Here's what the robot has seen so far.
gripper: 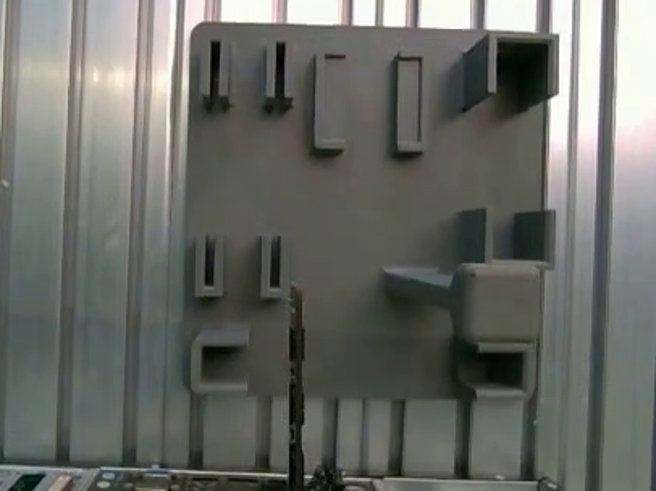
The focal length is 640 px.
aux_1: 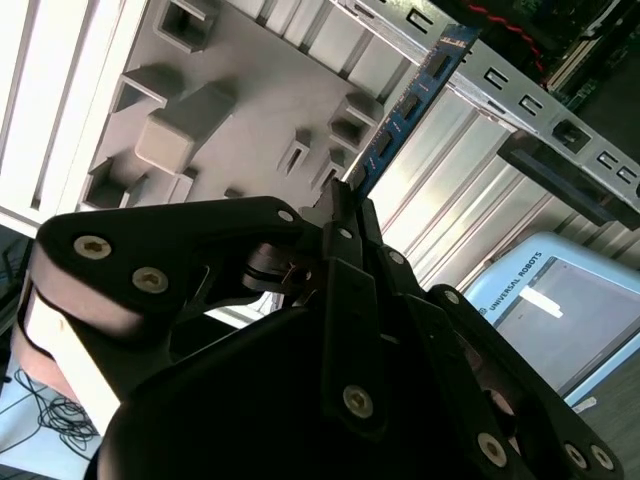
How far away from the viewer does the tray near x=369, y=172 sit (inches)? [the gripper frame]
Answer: roughly 14.8 inches
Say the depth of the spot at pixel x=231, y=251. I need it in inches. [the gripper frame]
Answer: roughly 14.4 inches
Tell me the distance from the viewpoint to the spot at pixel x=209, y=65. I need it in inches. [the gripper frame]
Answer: roughly 13.5 inches
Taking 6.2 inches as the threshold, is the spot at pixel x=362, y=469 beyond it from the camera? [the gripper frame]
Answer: yep
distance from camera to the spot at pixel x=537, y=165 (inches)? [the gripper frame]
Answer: roughly 15.3 inches
